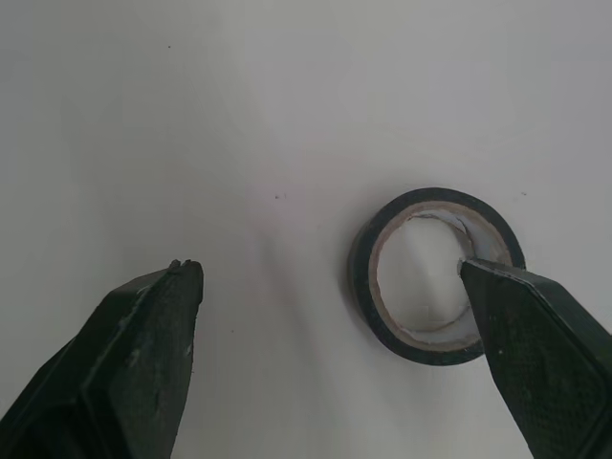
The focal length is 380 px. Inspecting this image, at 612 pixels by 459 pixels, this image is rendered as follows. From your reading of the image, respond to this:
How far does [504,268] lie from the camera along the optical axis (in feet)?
0.28

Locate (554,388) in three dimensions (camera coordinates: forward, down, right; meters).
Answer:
(0.063, 0.028, 0.043)

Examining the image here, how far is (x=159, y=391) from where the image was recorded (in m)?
0.07

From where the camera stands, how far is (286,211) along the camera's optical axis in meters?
0.13

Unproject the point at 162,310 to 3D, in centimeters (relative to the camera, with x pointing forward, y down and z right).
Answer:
(7.2, 1.6, -2.7)

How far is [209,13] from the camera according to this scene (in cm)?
13.4

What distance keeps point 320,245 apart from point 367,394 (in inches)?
1.98

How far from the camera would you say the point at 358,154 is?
0.13 metres

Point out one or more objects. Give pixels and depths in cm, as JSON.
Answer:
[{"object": "black tape roll", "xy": [434, 275], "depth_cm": 12.4}]

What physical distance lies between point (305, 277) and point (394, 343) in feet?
0.11

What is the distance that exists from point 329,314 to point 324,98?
73 mm

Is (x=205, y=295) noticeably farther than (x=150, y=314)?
Yes

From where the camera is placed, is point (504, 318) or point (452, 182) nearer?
point (504, 318)

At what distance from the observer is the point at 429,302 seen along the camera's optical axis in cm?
12.3

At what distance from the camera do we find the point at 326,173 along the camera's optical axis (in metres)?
0.13

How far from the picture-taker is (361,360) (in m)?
0.12

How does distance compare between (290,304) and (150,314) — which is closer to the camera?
(150,314)

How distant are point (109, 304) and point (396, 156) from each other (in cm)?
9.8
